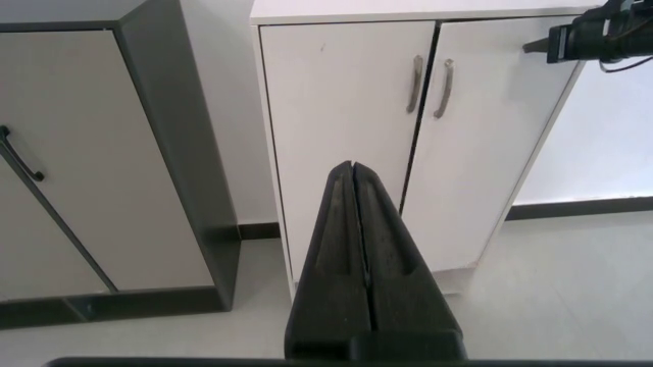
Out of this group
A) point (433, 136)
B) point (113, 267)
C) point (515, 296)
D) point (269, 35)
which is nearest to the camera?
point (269, 35)

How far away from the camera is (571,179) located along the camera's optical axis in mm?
852

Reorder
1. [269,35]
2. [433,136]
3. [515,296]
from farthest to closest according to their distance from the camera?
[515,296] > [433,136] > [269,35]

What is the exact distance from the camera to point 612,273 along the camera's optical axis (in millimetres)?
788

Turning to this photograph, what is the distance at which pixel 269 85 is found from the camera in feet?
1.280

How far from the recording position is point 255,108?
25.25 inches

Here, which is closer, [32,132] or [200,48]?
[32,132]

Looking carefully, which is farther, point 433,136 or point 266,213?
point 266,213

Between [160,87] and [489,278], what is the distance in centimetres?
76.8

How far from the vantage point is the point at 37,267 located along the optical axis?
0.558 meters

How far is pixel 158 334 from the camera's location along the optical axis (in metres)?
0.681

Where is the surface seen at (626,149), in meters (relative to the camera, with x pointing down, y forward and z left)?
(-0.091, 0.795, -0.724)

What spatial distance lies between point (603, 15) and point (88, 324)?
38.29 inches

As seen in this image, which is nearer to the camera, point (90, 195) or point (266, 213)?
point (90, 195)

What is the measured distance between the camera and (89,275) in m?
0.587

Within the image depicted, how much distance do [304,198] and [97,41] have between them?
0.313 m

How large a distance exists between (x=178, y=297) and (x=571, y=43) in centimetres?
75.4

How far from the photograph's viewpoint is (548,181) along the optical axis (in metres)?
0.850

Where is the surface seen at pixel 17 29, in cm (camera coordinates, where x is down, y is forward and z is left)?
(-15.6, 32.8, 30.3)

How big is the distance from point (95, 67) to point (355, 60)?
28.4cm

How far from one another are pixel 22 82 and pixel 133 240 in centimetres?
26.9

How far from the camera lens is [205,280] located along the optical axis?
62.9cm

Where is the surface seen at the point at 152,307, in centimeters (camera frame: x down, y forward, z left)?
(25.2, 69.5, 36.3)
